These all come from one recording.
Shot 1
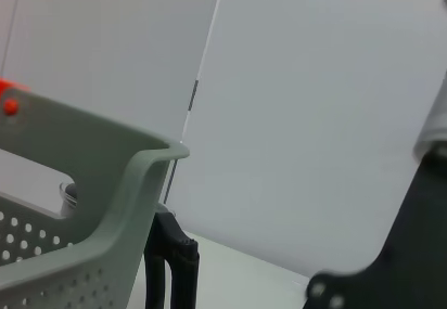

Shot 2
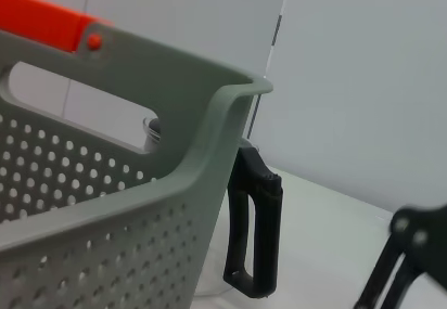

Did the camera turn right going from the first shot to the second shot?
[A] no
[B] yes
A
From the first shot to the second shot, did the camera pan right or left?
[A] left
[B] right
A
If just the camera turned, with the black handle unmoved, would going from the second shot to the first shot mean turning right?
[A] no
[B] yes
B
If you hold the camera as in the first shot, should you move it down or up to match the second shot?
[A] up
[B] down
B
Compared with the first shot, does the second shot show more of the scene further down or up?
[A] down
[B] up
A
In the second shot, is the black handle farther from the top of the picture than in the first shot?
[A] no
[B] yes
A
